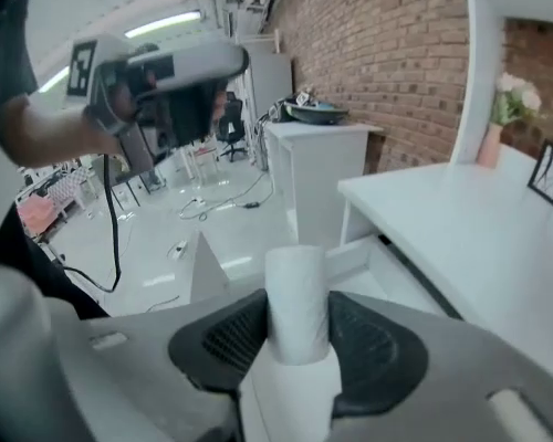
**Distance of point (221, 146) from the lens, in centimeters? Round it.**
282cm

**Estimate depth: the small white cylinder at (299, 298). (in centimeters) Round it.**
10cm

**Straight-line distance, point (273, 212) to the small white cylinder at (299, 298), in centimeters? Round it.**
143cm

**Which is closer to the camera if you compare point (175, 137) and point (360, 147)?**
Point (175, 137)

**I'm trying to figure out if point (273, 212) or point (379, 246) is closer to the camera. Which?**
Point (379, 246)

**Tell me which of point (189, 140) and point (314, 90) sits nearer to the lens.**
Point (189, 140)

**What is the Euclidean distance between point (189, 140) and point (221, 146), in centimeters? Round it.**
306cm

